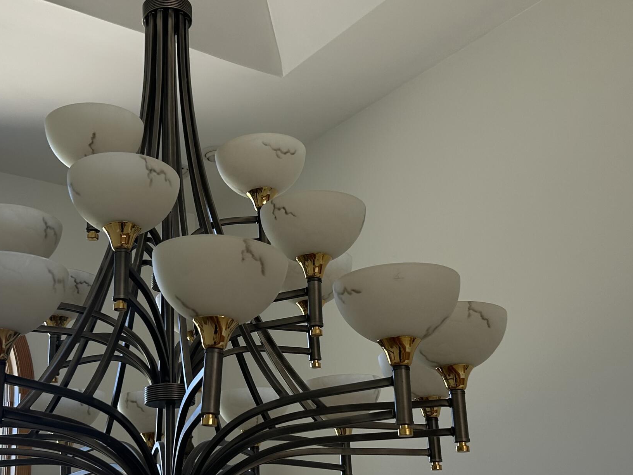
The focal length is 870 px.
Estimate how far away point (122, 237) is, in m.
1.466
